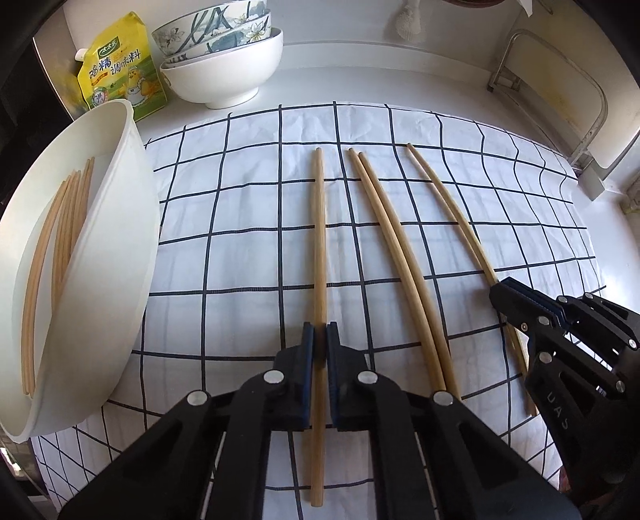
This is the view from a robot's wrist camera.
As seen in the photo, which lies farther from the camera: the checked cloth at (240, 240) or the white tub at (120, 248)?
the checked cloth
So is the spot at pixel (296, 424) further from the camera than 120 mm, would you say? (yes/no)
no
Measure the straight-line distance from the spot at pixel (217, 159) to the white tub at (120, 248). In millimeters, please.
116 mm
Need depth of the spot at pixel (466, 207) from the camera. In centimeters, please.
16.3 cm
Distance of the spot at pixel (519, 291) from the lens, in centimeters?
11.0 cm
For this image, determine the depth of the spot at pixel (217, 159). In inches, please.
6.8 in
